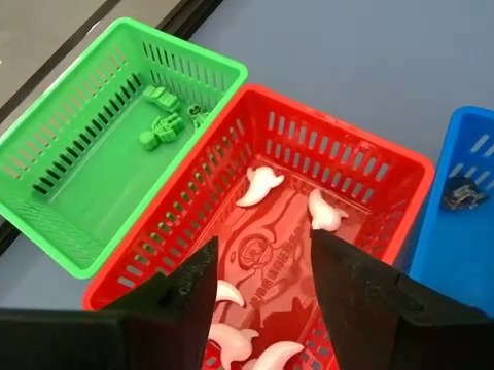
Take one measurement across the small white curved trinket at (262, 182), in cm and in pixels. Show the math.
True size ≈ 2.6 cm
Edges: (255, 204), (268, 167)
Size in pixels = √((268 - 255)² + (204 - 167)²) = 39 px
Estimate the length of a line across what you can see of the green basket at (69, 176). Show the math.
True size ≈ 15.0 cm
Edges: (23, 232), (185, 41)
Size in pixels = √((185 - 23)² + (232 - 41)²) = 250 px
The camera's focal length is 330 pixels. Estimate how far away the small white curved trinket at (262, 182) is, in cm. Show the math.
Depth = focal length · true size / size in pixels = 330 · 2.6 / 39 = 22.0 cm
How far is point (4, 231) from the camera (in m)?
0.23
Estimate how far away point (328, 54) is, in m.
0.27
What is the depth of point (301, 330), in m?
0.19
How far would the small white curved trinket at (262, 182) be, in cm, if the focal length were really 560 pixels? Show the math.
Depth = focal length · true size / size in pixels = 560 · 2.6 / 39 = 37.3 cm
